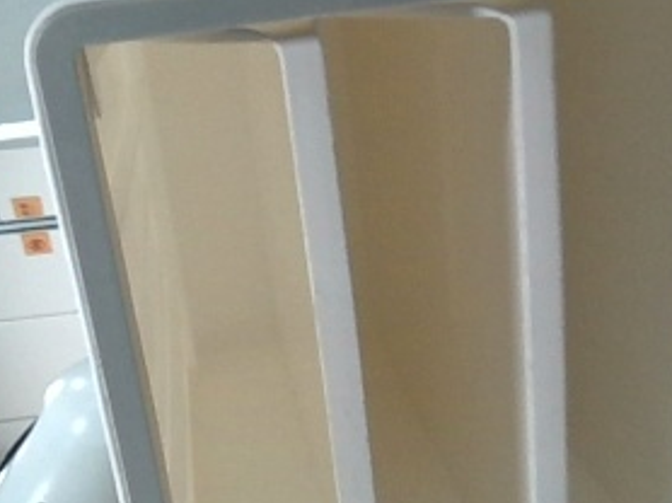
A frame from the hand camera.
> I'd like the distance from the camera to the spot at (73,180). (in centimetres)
about 25.0 centimetres
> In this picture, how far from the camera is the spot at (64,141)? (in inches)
about 9.7 inches
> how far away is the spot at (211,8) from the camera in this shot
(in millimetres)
about 239 millimetres
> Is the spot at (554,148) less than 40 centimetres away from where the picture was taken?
yes
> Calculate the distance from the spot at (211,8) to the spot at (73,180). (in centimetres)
about 5.8 centimetres
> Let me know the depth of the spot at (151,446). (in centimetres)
about 27.7 centimetres
